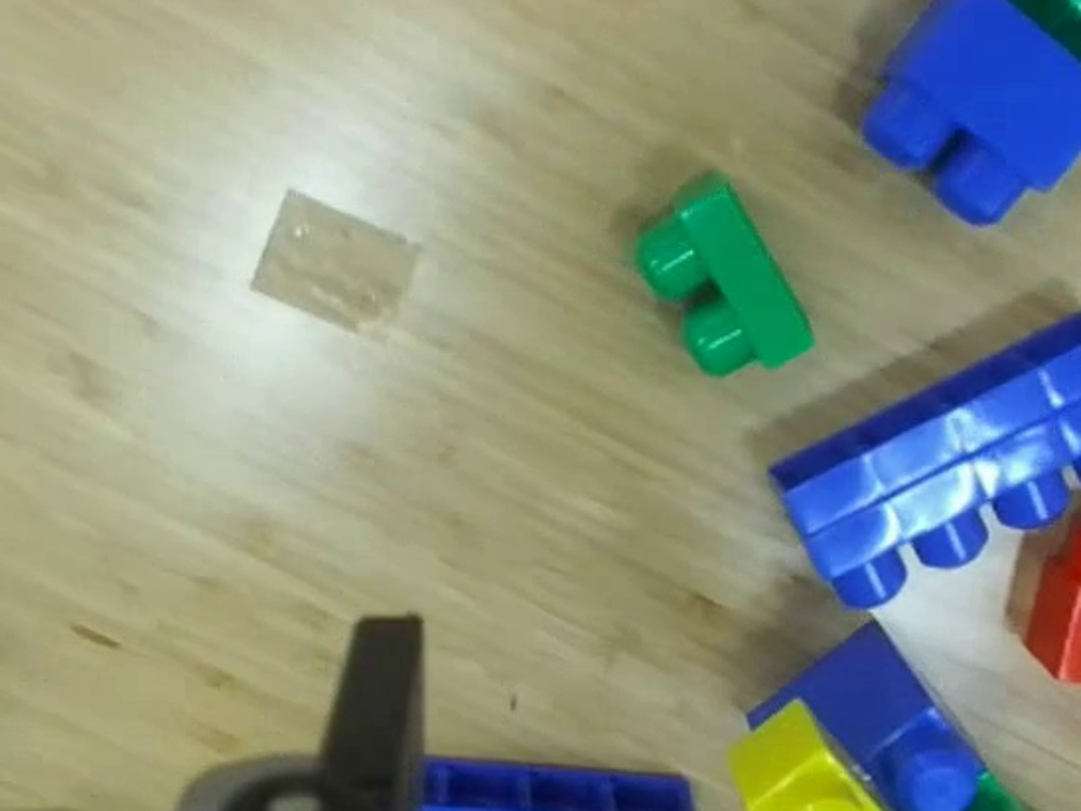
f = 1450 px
If the small green brick near x=709, y=267 were moved halfway toward the wider blue brick near x=963, y=454, would it then be right of the wider blue brick near x=963, y=454 in the camera's view?
A: yes
B: no
B
Would the small green brick near x=709, y=267 mostly fit inside a crop of the image's left half?
A: yes
B: no
B
To crop the wider blue brick near x=963, y=454 out of the photo while keeping the small green brick near x=709, y=267, which edge should you trim from: bottom or top?
A: bottom
B: top
A
